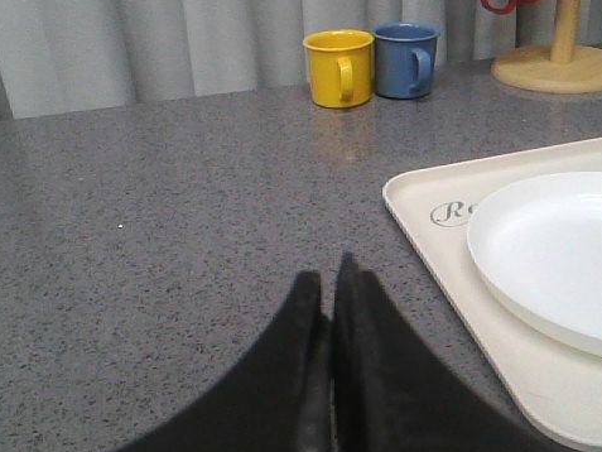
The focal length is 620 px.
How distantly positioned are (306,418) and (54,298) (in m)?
0.371

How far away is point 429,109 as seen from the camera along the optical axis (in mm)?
636

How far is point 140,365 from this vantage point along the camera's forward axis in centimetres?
35.0

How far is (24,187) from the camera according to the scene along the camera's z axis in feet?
1.817

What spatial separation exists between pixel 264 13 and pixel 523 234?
1.388 ft

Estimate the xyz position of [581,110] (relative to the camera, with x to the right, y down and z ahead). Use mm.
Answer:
(280, -115, 599)

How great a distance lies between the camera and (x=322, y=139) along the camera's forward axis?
0.592 m

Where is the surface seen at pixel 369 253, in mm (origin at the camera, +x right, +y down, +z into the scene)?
(46, 18, 419)

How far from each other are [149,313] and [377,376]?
0.323 meters

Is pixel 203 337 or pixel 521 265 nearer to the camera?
pixel 203 337

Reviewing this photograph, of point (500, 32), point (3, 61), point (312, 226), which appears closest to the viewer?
point (312, 226)

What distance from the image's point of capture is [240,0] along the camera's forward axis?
2.225 feet

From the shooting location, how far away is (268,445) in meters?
0.066

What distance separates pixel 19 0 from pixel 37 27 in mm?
30

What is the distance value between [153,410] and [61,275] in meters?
0.152

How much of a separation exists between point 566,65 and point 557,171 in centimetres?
25.7

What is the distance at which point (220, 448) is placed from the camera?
65 millimetres

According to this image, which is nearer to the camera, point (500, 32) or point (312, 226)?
point (312, 226)

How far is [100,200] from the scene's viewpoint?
0.521 m

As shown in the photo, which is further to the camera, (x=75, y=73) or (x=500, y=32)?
(x=500, y=32)

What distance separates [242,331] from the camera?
36.5 centimetres

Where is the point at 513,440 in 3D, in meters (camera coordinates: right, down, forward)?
(0.023, 0.023, 0.067)

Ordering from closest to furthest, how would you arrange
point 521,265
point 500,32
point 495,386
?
point 495,386 → point 521,265 → point 500,32
